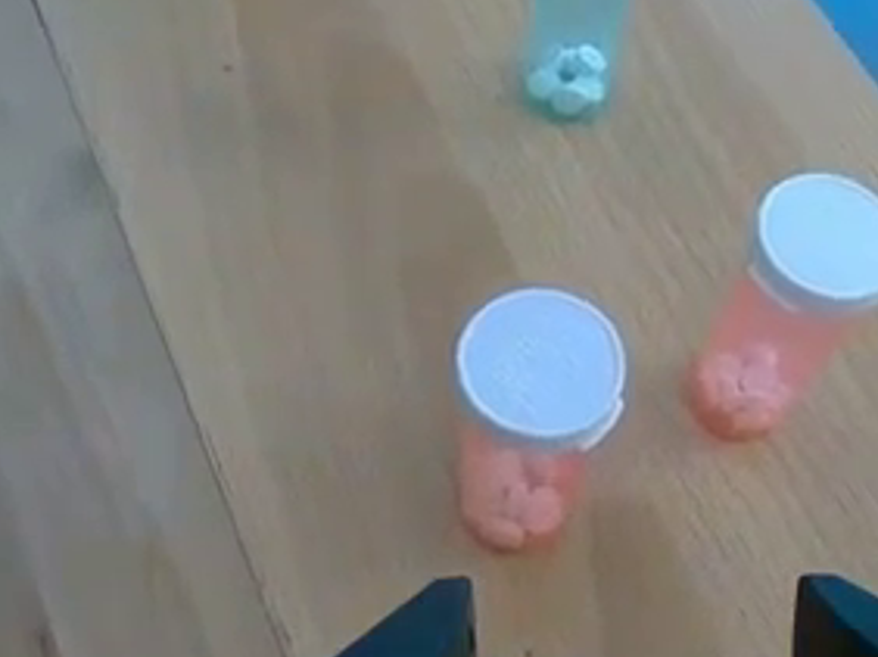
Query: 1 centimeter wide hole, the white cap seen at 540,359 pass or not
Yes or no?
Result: no
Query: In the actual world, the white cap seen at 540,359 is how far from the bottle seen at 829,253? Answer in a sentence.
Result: That's roughly 5.5 centimeters.
